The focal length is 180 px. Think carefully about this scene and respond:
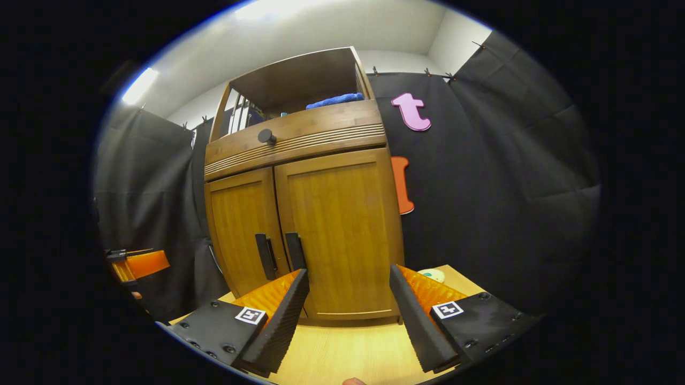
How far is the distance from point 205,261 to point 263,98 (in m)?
1.196

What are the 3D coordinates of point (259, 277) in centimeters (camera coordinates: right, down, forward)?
(-24.8, 27.0, 41.1)

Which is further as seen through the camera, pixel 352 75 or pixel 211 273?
pixel 211 273

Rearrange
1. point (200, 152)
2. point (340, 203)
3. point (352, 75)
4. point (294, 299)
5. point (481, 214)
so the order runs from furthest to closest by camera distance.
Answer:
point (200, 152), point (481, 214), point (352, 75), point (340, 203), point (294, 299)

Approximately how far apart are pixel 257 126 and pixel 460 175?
0.993 metres

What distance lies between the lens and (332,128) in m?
0.400

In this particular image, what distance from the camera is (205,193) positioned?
0.421 m

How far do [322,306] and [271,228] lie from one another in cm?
29.4

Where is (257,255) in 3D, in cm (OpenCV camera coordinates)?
(-24.2, 18.6, 41.1)

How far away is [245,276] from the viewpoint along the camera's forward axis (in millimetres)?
412

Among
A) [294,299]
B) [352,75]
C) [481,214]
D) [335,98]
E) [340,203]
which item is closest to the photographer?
[294,299]

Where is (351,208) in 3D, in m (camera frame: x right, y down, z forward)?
(0.017, 0.030, 0.385)

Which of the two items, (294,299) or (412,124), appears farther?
(412,124)

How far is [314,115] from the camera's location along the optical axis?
0.411 meters

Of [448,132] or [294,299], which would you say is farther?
[448,132]

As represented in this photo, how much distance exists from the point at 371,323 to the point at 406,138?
99.0 centimetres

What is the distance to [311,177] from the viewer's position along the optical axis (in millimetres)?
398

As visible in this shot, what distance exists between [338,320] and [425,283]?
1.741ft

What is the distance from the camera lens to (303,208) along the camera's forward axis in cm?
39.9

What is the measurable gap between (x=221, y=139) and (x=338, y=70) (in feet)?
2.123

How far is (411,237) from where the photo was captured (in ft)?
2.800

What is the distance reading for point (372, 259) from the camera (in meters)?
0.377

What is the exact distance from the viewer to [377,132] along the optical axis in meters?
0.385
